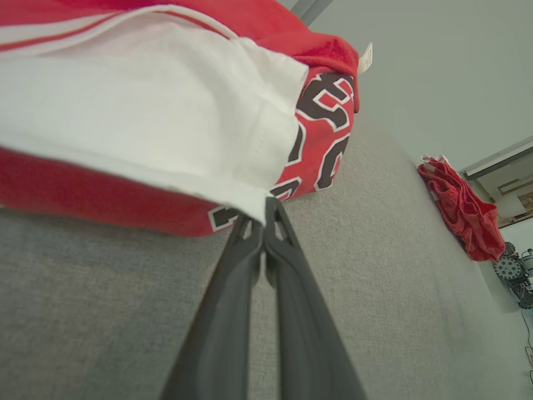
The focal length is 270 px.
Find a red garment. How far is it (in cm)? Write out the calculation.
Pixel: (469, 214)
Endpoints: (431, 158), (500, 256)
Apparent size = sqrt((500 - 431)**2 + (256 - 158)**2) = 120 px
Actual size ~ 18.8 cm
Depth = focal length * actual size / apparent size = 270 * 18.8 / 120 = 42.3 cm
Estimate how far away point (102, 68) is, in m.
0.095
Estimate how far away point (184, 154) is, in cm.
9.6
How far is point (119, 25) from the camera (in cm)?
10.7
